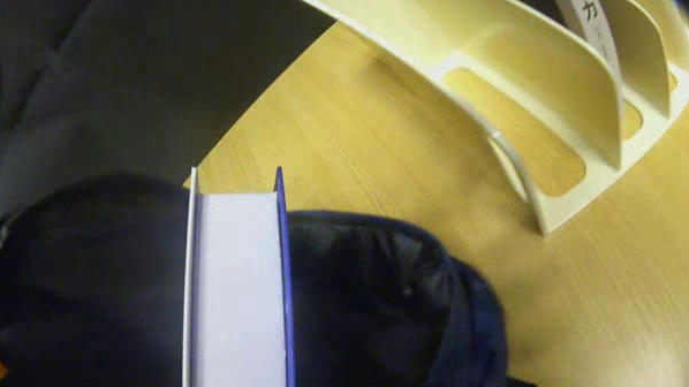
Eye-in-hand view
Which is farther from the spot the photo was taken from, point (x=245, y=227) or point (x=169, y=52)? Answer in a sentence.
Between point (x=245, y=227) and point (x=169, y=52), the one lying at greater depth is point (x=169, y=52).
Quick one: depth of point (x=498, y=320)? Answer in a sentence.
The distance from the camera to point (x=498, y=320) is 0.247 meters.
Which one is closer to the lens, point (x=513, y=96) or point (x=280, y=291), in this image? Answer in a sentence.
Checking point (x=513, y=96) against point (x=280, y=291), the one with less depth is point (x=280, y=291).
